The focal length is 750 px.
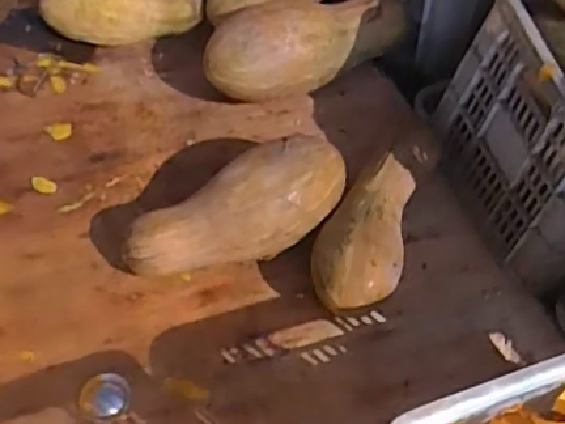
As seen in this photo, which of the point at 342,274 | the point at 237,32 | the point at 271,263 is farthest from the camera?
the point at 237,32

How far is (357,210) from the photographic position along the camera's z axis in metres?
1.031

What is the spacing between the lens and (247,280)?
1060 millimetres

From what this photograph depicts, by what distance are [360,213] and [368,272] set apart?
98mm

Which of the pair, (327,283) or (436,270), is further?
(436,270)

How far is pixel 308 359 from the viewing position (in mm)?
1009

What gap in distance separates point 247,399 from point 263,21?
55.8cm

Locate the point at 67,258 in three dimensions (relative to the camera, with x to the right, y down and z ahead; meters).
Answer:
(-0.310, 0.067, 1.071)

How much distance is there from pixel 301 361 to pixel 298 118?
431 millimetres

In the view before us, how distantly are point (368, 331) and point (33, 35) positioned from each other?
762mm

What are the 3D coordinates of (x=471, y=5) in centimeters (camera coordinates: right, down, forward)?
(30.3, -33.0, 120.5)

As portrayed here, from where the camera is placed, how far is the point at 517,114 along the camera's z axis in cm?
101.4

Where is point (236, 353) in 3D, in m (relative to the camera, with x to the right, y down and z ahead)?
(-0.063, 0.192, 1.004)

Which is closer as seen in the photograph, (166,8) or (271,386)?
(271,386)

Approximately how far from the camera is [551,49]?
93.7cm

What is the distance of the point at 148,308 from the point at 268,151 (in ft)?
0.903

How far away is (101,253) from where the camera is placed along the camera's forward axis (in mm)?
1074

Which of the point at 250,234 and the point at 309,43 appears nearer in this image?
the point at 250,234

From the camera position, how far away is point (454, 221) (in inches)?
44.77

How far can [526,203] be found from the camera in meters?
1.033

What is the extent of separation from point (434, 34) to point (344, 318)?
0.532 m

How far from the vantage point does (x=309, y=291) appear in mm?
1045

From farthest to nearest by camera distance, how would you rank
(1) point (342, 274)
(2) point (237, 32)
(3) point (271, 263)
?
1. (2) point (237, 32)
2. (3) point (271, 263)
3. (1) point (342, 274)
